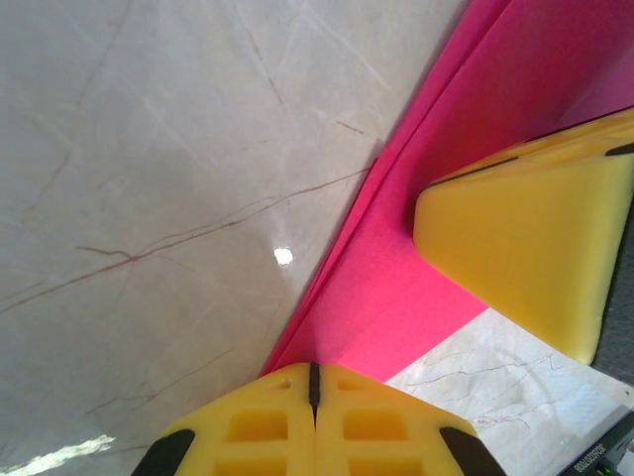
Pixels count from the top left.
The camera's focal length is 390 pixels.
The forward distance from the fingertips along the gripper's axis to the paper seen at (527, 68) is 3 centimetres.
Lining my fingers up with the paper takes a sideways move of 5 centimetres to the right.
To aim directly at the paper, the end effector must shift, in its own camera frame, up.
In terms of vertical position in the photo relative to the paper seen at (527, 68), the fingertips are further down.
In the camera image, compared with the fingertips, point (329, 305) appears higher.
